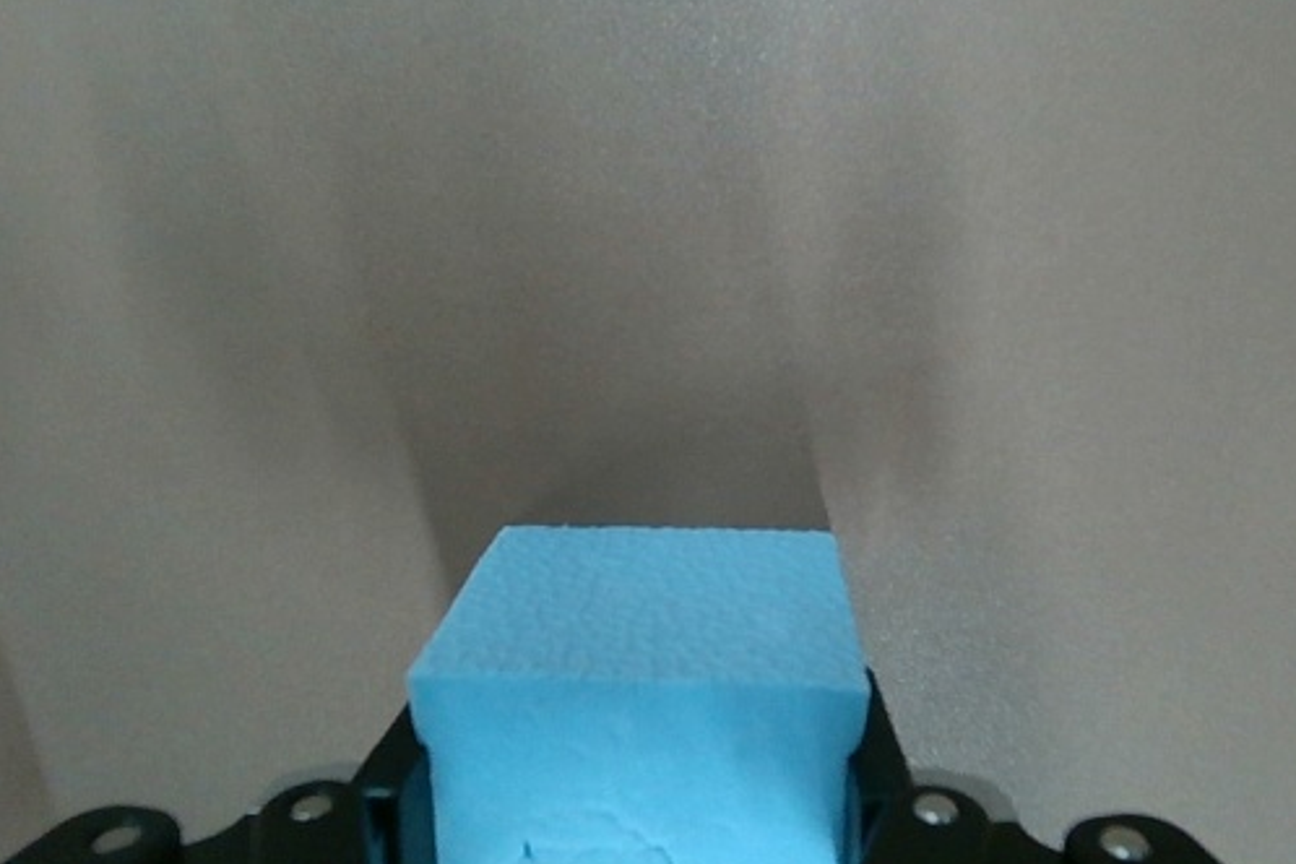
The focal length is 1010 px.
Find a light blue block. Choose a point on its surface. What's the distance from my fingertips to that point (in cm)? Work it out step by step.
Where the fingertips would meet: pixel (650, 751), depth ≈ 16.4 cm
Light blue block: pixel (638, 698), depth ≈ 12.9 cm
Ahead = object depth - fingertip depth = 12.9 - 16.4 = -3.5 cm
Right of the fingertips ≈ 0.1 cm
Down from the fingertips ≈ -2.0 cm
Total distance = sqrt(ahead^2 + right^2 + down^2) = sqrt((-3.5)^2 + 0.1^2 + (-2.0)^2) = 4.0 cm
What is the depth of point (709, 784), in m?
0.131
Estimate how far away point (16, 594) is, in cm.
18.8
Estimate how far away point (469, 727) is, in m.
0.129
